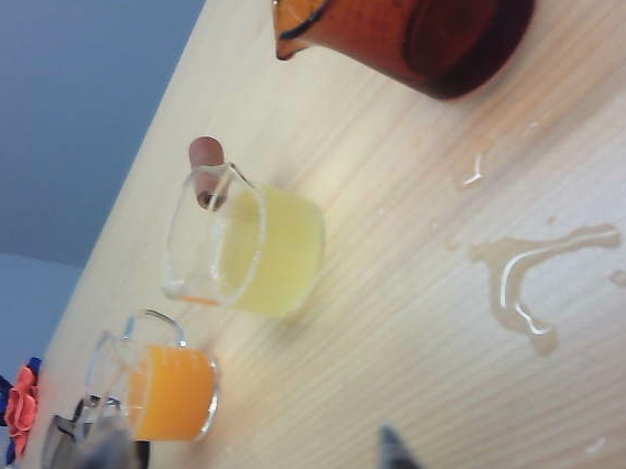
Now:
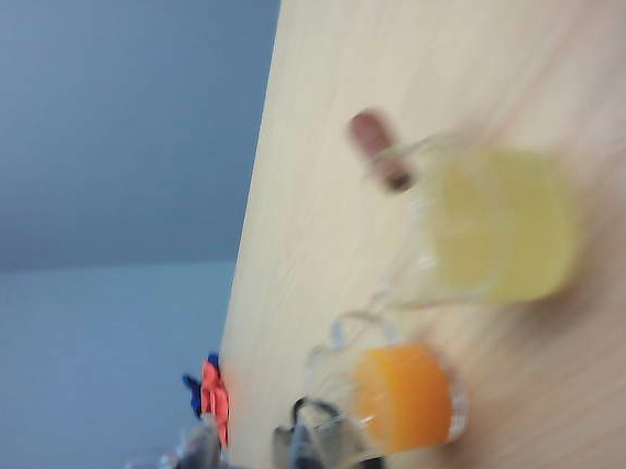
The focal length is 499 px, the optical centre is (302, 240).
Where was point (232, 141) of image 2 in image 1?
[130, 151]
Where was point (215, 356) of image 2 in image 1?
[36, 362]
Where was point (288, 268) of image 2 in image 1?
[128, 274]
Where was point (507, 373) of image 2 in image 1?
[252, 378]
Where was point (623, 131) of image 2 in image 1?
[357, 199]
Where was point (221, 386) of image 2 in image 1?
[34, 394]
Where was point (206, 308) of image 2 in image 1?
[46, 313]
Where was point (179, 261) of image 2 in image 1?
[33, 256]
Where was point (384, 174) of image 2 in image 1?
[198, 188]
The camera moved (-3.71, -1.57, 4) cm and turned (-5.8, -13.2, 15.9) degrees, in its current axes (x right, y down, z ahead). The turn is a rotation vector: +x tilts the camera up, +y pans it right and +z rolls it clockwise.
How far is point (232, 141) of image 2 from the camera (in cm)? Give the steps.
Match in image 1: (130, 151)
Lens distortion: small
Corrected for the turn = (130, 151) rotated by (5.8, 13.2, -15.9) degrees = (224, 138)
Disparity in x = 224 − 232 = -8 px, too small to triangulate
Depth ≈ 200.8 cm
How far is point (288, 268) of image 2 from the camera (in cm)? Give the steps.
Match in image 1: (128, 274)
Lens distortion: small
Corrected for the turn = (128, 274) rotated by (5.8, 13.2, -15.9) degrees = (257, 252)
Disparity in x = 257 − 288 = -31 px
Pixels from centre = 257 − 302 = -45 px
Depth = (focal length × move right − pixels from centre × move ahead) / disparity = (499 × (-3.71) − (-45) × 4) / (-31) = (-1851.29 − (-180)) / (-31) = -1671.29 / (-31) = 53.9 cm
